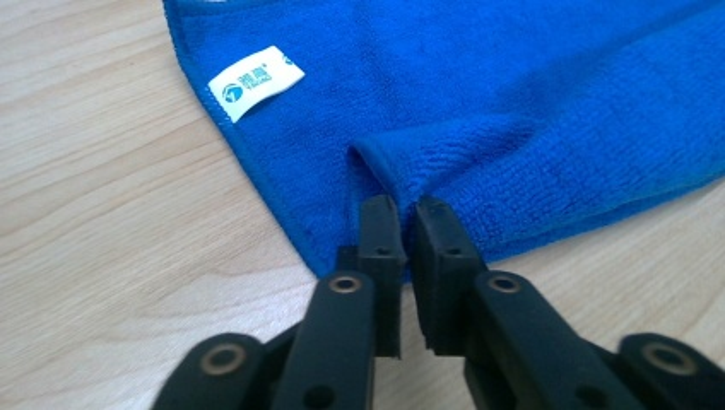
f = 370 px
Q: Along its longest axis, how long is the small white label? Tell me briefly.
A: Around 0.034 m long.
